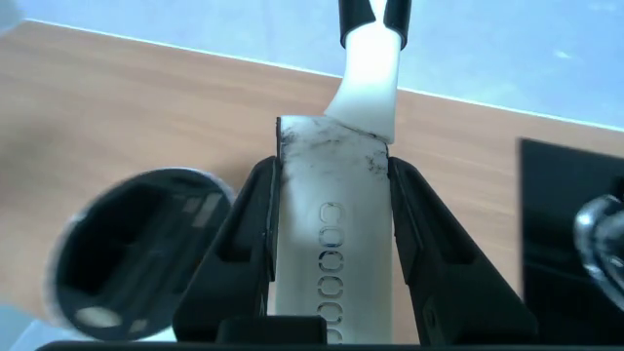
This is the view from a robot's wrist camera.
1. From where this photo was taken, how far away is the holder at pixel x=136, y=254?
about 27.1 cm
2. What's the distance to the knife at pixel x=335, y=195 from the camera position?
about 12.7 cm
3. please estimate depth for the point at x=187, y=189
about 29.7 cm
